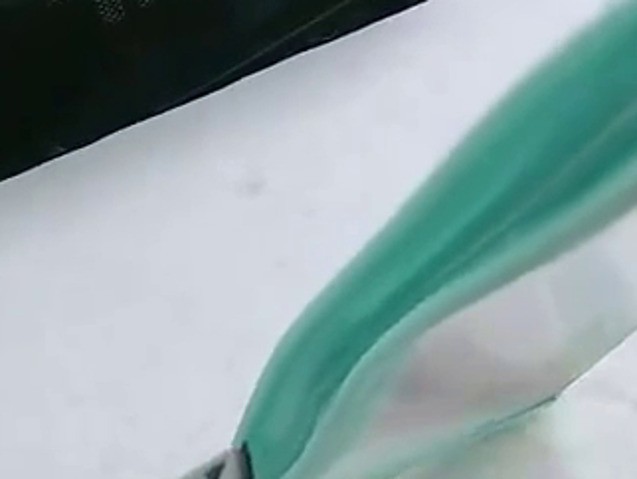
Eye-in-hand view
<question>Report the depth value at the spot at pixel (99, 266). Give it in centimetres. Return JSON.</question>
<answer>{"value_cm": 42.7}</answer>
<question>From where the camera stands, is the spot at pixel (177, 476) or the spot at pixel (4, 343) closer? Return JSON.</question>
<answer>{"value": "spot at pixel (177, 476)"}</answer>
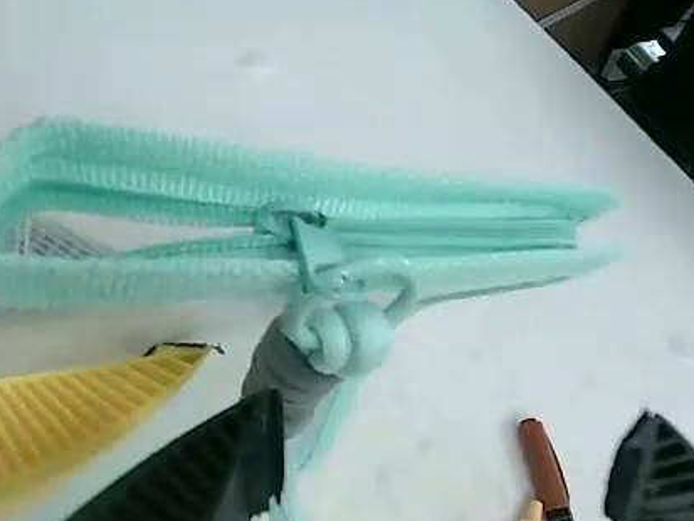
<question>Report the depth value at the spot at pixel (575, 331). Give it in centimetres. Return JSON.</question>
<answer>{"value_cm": 38.0}</answer>
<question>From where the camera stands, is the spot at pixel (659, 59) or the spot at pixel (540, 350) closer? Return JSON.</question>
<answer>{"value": "spot at pixel (540, 350)"}</answer>
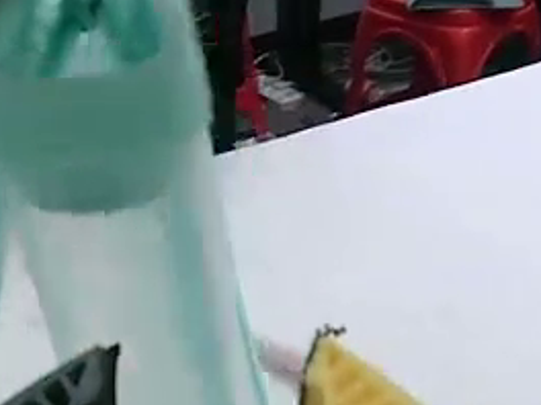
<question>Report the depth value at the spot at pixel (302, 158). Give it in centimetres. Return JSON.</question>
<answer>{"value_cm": 55.9}</answer>
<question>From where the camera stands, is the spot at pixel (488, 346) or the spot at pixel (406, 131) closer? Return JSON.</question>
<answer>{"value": "spot at pixel (488, 346)"}</answer>
